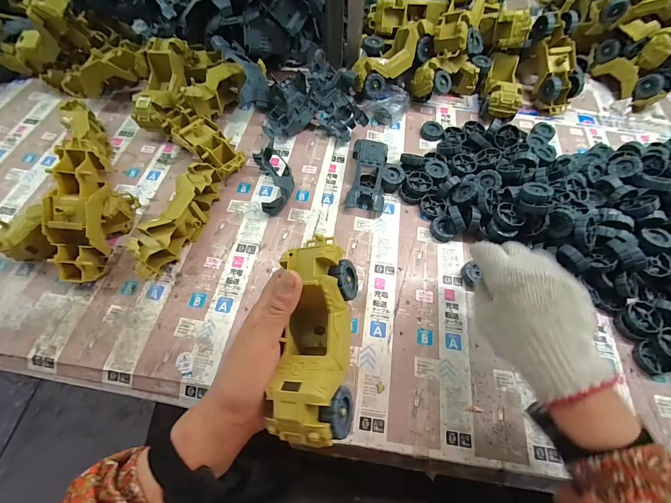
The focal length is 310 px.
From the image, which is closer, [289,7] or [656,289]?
[656,289]

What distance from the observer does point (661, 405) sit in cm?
36.1

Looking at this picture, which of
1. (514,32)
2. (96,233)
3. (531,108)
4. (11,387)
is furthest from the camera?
(11,387)

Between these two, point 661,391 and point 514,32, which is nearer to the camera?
point 661,391

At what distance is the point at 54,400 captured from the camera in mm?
1013

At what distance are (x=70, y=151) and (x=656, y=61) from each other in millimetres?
970

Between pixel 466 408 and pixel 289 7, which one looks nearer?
pixel 466 408

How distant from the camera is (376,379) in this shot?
14.32 inches

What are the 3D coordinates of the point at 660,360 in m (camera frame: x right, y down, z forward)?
(0.390, 0.131, 0.372)

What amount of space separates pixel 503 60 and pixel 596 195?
0.33 meters

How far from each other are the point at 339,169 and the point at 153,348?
1.203ft

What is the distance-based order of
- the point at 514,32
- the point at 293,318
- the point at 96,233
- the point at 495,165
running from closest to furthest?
the point at 293,318 → the point at 96,233 → the point at 495,165 → the point at 514,32

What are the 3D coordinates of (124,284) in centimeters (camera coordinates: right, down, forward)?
(-28.3, 4.4, 41.6)

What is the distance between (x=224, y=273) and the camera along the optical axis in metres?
0.42

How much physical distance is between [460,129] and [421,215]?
0.21 metres

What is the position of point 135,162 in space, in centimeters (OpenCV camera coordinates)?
(-33.9, -15.0, 52.4)

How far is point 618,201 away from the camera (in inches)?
17.66

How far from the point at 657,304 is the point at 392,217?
1.159 ft

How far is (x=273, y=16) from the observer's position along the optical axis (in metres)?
0.58

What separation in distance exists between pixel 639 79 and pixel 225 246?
2.690 ft

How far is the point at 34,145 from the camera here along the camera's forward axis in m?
0.55

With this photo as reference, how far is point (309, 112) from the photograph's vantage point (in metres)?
0.55

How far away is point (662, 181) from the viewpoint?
43.4 centimetres
